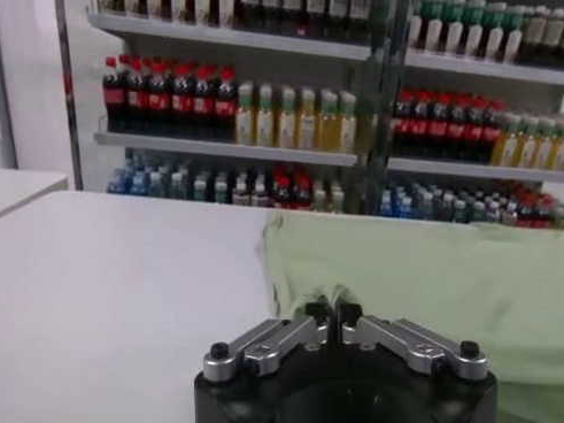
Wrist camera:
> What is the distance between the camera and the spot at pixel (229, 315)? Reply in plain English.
Roughly 32.1cm from the viewpoint.
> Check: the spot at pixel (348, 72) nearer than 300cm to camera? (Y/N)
Y
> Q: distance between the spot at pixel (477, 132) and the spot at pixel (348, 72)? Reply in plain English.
Estimated: 56.6cm.
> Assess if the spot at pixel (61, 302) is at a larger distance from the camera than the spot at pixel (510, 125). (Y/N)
N
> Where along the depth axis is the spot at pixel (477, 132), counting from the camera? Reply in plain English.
It's about 132.2cm away.
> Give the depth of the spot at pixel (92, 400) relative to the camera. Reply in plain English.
Looks like 23.4cm.
